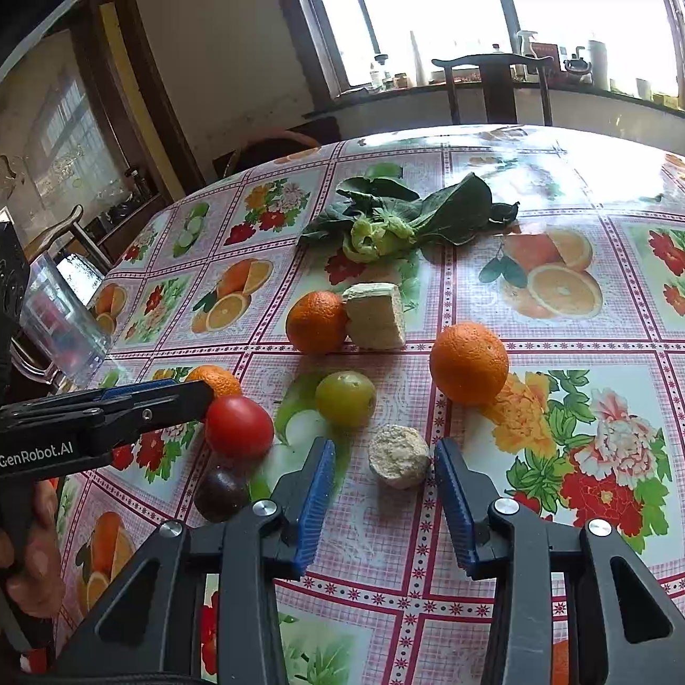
**How far is the round beige cake located at (399, 456) to the dark plum located at (221, 494)? Use millimeters.**
The distance is about 77 millimetres.

**How wide does the green fruit located at (345, 397) measure? Use millimeters.**
I'd estimate 27 millimetres.

**the beige block located at (375, 314) vs the red tomato located at (238, 426), which is further away**
The beige block, it's more distant.

